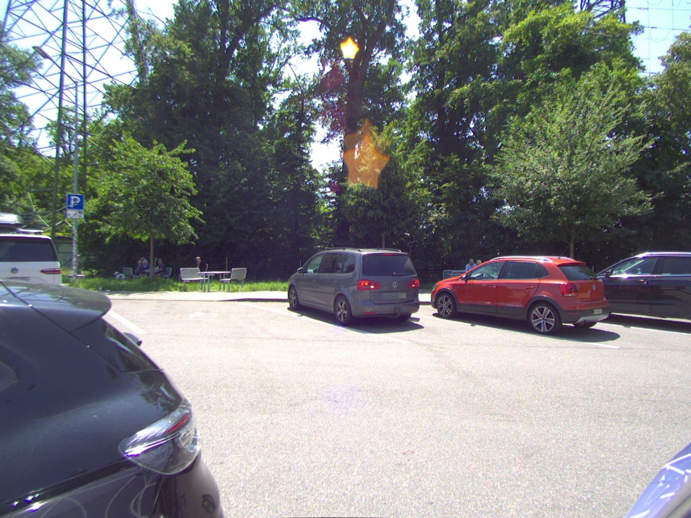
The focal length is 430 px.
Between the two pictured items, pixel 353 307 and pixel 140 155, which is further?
pixel 140 155

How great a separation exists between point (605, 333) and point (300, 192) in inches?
845

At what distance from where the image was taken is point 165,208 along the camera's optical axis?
17.5 metres

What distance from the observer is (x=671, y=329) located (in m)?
8.87

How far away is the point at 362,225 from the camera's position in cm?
1881

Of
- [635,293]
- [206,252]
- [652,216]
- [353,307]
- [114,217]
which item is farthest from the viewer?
[206,252]

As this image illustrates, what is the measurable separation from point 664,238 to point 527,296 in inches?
639

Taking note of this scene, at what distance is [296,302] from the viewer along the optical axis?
11.3 metres

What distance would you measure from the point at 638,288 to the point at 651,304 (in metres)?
0.40

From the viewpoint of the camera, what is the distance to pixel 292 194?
2802 cm

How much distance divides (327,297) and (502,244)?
16364mm

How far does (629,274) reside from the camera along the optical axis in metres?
9.83

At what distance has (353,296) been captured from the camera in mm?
8922

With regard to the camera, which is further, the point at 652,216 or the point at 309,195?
the point at 309,195

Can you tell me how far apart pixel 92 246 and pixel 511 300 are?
98.5 ft

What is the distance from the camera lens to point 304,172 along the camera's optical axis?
86.0 ft

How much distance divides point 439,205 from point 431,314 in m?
19.0

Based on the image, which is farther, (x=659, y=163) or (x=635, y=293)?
(x=659, y=163)

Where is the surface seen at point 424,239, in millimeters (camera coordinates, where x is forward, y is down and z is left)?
(25010, -1103, -4547)

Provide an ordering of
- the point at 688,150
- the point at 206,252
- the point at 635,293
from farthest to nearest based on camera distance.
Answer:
the point at 206,252, the point at 688,150, the point at 635,293

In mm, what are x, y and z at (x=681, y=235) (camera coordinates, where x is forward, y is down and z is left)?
(20189, -1059, -15453)

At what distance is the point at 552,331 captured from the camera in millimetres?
8284

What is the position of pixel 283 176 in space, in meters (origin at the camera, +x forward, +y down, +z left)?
(26.03, -4.83, 3.83)
